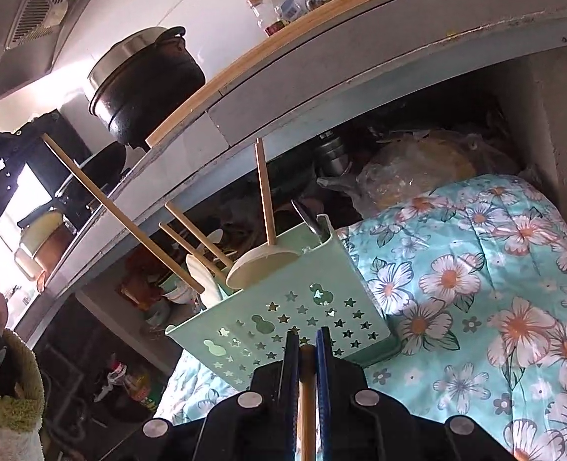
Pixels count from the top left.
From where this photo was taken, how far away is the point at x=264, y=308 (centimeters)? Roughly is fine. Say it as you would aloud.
Twenty-five centimetres.
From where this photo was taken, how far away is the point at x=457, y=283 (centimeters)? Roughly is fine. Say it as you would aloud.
Twenty-eight centimetres.
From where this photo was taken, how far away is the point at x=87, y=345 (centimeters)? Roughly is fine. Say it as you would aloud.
One hundred thirty centimetres.
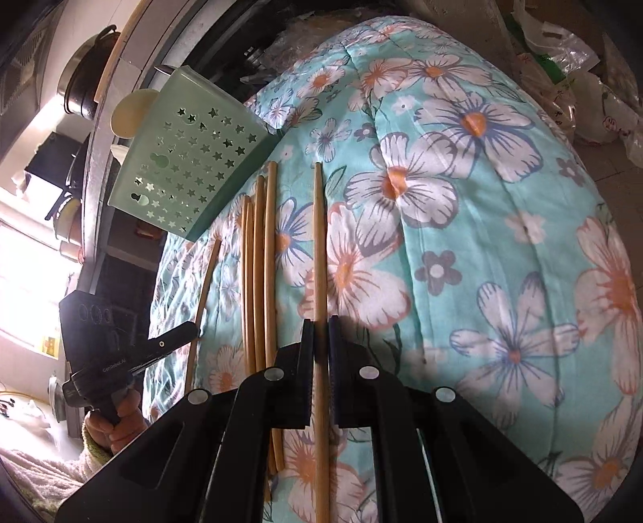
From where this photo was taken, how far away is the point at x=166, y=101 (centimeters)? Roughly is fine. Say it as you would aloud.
Sixteen centimetres.
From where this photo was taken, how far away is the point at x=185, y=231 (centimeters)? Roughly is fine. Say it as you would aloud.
Twenty-nine centimetres.
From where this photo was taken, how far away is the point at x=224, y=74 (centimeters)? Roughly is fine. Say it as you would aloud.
Sixty-one centimetres.
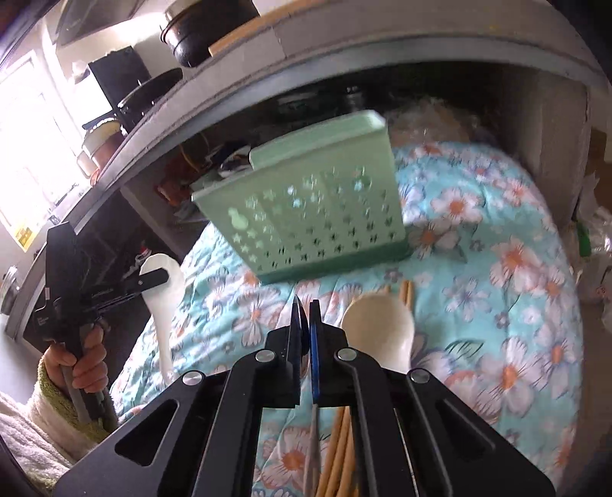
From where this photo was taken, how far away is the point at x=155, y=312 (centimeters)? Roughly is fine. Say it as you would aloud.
Twenty-four centimetres.
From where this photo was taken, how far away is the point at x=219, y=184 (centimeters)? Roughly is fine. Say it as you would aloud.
Twenty centimetres.
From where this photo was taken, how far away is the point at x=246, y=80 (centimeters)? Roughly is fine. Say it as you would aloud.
Twenty-nine centimetres.
